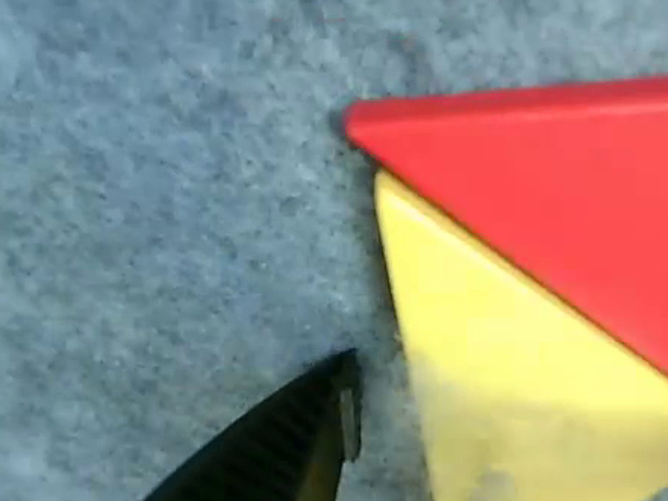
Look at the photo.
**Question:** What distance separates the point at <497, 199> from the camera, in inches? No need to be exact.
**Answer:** 3

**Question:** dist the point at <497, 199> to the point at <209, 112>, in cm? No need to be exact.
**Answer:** 4

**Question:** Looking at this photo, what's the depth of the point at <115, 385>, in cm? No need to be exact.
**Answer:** 12

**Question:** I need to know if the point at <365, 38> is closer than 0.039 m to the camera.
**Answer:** no

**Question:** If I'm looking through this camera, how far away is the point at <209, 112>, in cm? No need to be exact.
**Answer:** 9

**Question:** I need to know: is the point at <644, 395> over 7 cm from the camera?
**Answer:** yes

